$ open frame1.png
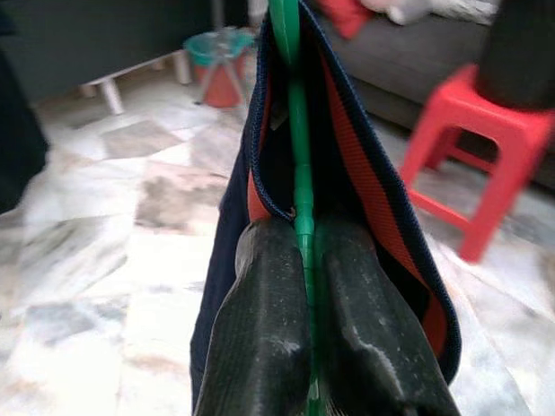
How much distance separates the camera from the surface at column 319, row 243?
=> About 8.1cm from the camera.
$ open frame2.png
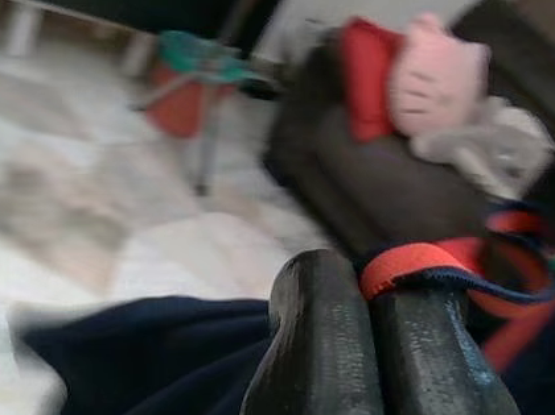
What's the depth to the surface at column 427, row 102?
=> Around 153.3cm.
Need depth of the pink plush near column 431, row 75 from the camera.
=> I'd estimate 152.0cm.
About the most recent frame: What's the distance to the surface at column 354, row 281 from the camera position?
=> Depth: 7.6cm.
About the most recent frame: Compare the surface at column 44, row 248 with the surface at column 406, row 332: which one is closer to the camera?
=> It's the surface at column 406, row 332.
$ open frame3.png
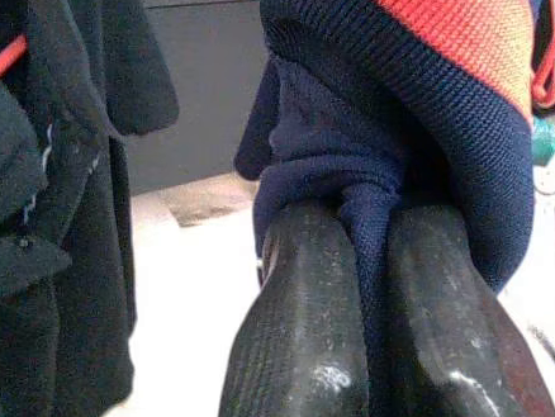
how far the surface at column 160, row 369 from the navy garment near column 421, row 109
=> It's about 88.2cm.
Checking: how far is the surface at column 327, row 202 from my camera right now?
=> I'd say 8.4cm.
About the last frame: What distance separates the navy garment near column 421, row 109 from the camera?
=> Around 7.3cm.
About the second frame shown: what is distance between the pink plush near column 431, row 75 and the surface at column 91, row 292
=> Looks like 106.9cm.
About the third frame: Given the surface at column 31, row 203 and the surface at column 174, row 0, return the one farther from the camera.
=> The more distant is the surface at column 174, row 0.
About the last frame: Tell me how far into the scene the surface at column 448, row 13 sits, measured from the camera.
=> I'd estimate 6.7cm.
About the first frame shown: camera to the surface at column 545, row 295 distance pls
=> Depth: 103.8cm.
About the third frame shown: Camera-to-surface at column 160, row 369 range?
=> I'd say 88.2cm.
